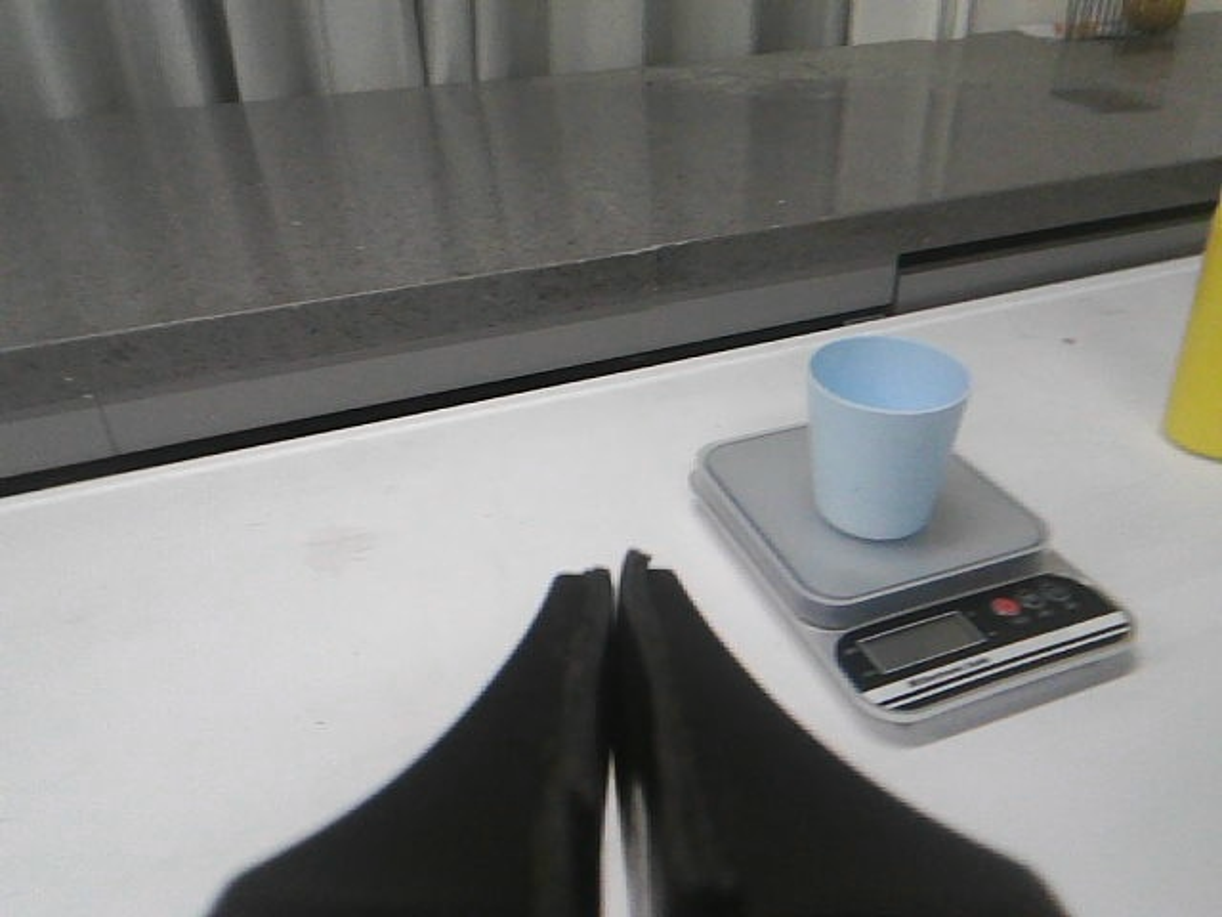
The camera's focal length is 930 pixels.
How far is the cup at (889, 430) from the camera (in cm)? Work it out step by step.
Actual size ≈ 10.2 cm
Edges: (889, 337), (889, 539)
Size in pixels = 539 - 337 = 202 px
Depth = focal length · actual size / size in pixels = 930 · 10.2 / 202 = 47.0 cm
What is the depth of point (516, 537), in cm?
53.3
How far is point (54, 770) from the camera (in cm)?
40.5
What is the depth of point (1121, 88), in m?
1.028
